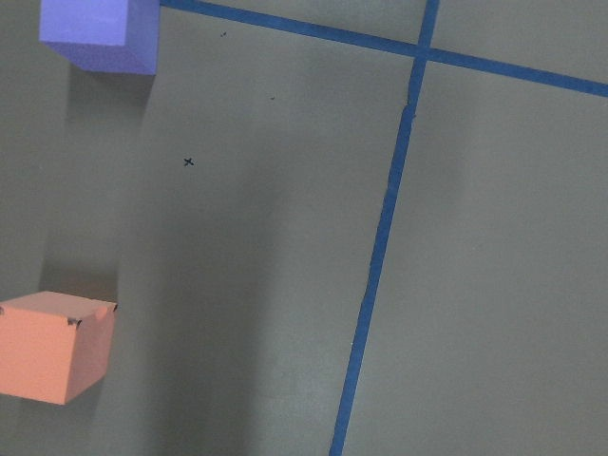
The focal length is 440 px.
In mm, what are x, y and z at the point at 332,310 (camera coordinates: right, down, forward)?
(22, 68, 356)

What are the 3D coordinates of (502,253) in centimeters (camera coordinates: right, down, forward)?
(15.9, 2.1, 35.4)

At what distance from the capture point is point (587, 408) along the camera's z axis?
14.02 inches

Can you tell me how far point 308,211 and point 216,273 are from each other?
0.090 m

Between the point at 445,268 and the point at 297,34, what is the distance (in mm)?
222

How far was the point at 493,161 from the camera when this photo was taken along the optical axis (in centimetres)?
35.3

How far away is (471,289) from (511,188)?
0.286 ft

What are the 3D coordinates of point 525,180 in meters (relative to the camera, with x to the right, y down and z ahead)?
(0.177, -0.037, 0.353)

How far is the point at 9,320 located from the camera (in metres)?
0.294

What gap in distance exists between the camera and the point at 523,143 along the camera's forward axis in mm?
352

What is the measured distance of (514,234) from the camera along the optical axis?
1.161 feet

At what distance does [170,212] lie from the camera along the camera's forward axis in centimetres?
35.5

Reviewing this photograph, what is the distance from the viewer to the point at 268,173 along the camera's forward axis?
0.354 meters

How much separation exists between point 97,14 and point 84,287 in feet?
0.675

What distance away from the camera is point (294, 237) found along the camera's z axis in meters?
0.355

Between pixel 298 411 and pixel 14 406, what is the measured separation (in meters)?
0.233

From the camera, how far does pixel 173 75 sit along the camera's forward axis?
35.3cm

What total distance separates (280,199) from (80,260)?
17.0 cm
